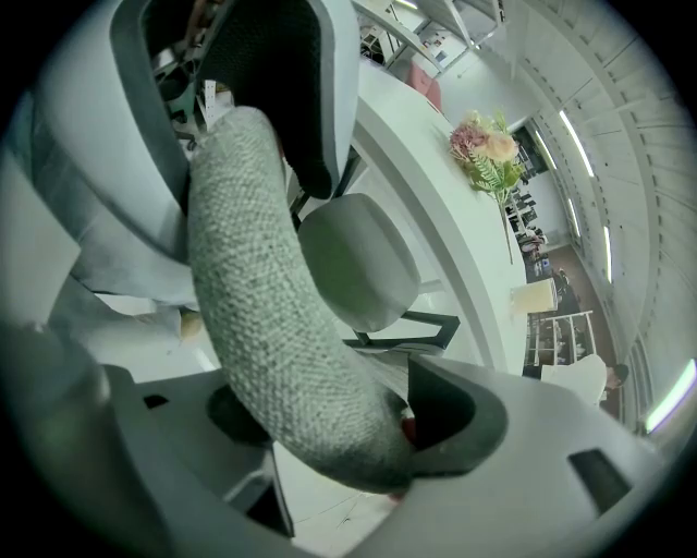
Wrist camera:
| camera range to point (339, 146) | 84 millimetres. |
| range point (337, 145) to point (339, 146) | 3 millimetres. |
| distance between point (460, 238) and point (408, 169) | 96 millimetres. |
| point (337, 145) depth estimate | 82 millimetres. |
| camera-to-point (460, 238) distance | 163 millimetres. |
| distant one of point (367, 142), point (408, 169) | Point (367, 142). |
